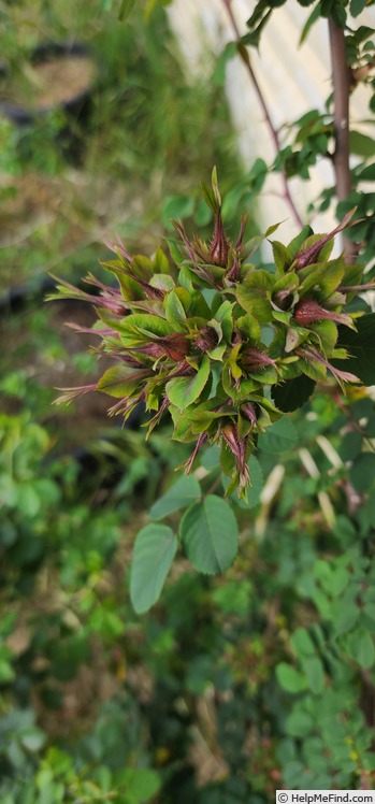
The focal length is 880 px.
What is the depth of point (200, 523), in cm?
27.8
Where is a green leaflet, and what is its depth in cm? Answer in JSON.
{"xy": [150, 564], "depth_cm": 28.1}
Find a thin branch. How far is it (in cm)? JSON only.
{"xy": [341, 120], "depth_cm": 26.9}
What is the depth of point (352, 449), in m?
0.294
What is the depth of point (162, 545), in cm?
28.4
